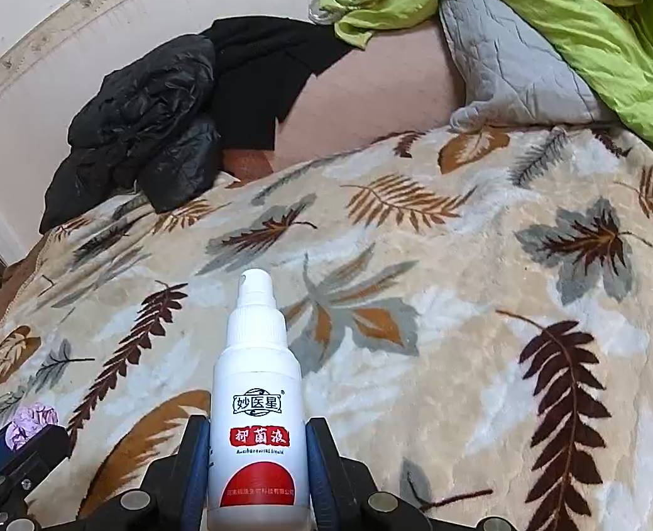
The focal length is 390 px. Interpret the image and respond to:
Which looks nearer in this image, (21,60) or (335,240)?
(335,240)

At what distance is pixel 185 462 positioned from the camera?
0.08m

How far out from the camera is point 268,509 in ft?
0.28

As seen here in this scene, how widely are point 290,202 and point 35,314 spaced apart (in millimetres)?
428

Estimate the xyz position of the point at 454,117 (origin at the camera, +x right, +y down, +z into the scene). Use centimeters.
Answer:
(21.9, -24.8, 58.7)

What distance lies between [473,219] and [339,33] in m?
0.49

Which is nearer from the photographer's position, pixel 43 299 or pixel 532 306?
pixel 532 306

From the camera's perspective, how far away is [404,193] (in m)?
0.45

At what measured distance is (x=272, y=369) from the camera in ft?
0.37

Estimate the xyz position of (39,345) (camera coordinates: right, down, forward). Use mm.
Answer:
(-385, 96, 408)

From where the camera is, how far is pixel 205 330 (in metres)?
0.34

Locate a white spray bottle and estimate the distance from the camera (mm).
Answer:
(257, 421), 99 mm

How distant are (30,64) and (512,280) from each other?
1.19 meters

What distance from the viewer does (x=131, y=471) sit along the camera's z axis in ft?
0.72

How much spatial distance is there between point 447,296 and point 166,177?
1.737 ft

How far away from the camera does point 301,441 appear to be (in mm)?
102

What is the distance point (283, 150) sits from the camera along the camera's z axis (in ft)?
2.24

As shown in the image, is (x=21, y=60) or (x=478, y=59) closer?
(x=478, y=59)
